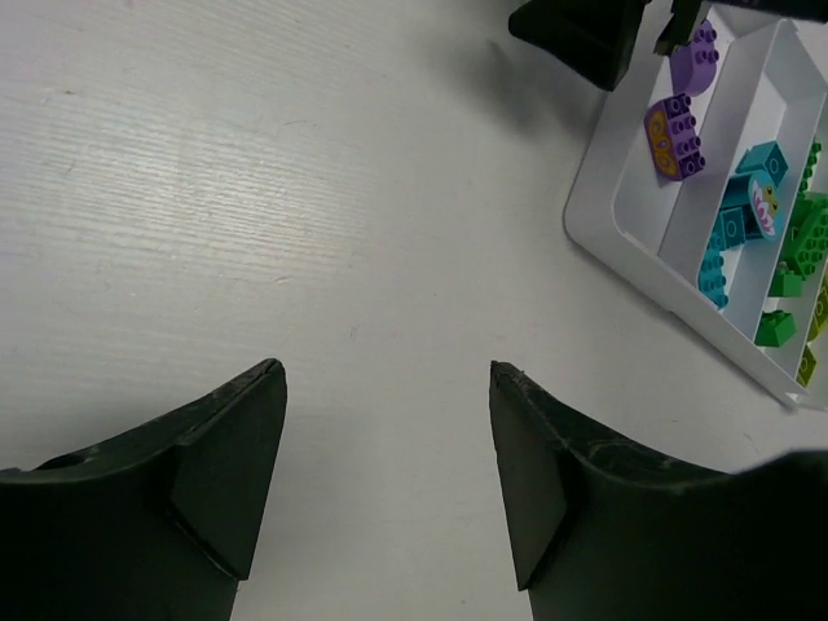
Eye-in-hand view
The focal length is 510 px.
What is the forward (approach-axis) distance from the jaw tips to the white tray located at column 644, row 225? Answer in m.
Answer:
around 0.226 metres
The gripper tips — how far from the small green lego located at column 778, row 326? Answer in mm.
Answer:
around 440 millimetres
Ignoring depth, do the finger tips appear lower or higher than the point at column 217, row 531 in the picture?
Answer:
higher
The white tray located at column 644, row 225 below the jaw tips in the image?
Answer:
no
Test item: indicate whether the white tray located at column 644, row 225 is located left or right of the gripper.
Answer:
right
